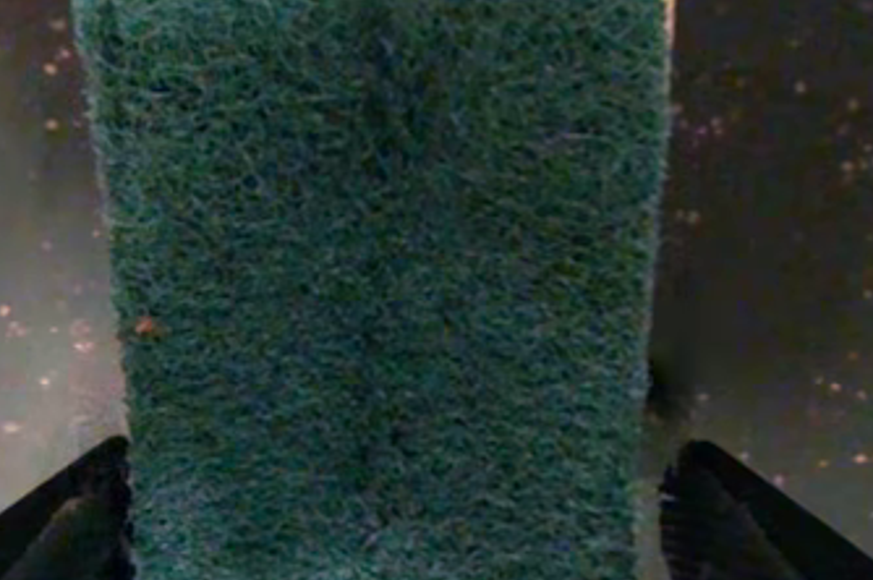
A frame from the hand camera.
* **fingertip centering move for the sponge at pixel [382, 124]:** Left by 0 cm and up by 4 cm
